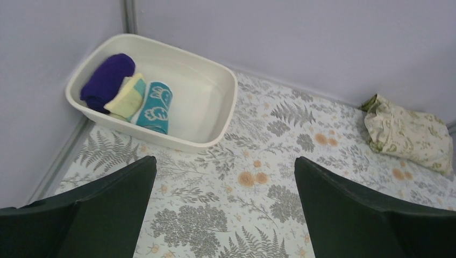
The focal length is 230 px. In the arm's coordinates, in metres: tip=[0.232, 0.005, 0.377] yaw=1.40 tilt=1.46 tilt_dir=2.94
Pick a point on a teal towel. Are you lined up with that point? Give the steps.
Teal towel: pixel (149, 117)
Where the gripper would land if lowered vertically: (178, 243)
Gap right in the image: about -0.096 m
Gap up in the image: about 0.233 m
Image right, in the arm's axes = (cos(yaw), sin(yaw)) = (cos(1.40), sin(1.40)) = (0.170, 0.985)
Image up, in the arm's axes = (-sin(yaw), cos(yaw)) = (-0.985, 0.170)
Move = gap right * image right + gap up * image up = -0.096 * (0.170, 0.985) + 0.233 * (-0.985, 0.170) = (-0.246, -0.055) m
Target = tip + move = (0.232, 0.005) + (-0.246, -0.055) = (-0.014, -0.050) m
Distance to move = sqrt((-0.246)^2 + (-0.055)^2) = 0.252 m
Lined up (within 0.02 m)? 0.252 >= 0.02, so no
